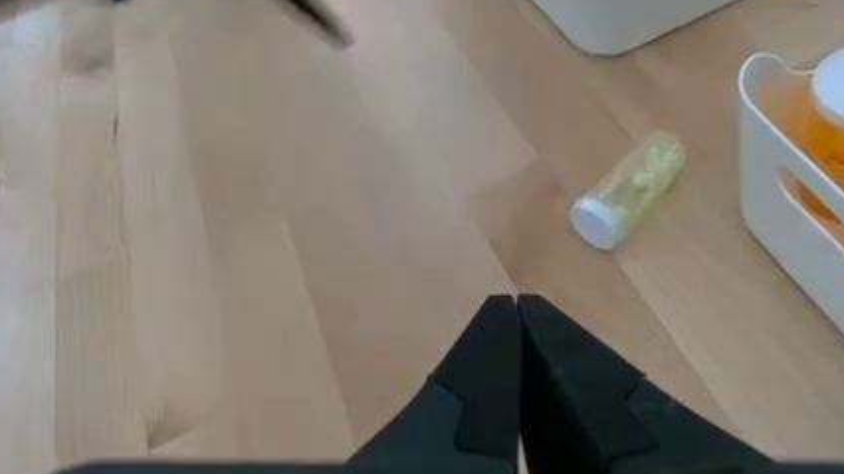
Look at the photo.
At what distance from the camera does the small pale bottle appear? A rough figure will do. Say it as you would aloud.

thirty-one centimetres

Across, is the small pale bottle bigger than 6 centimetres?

no

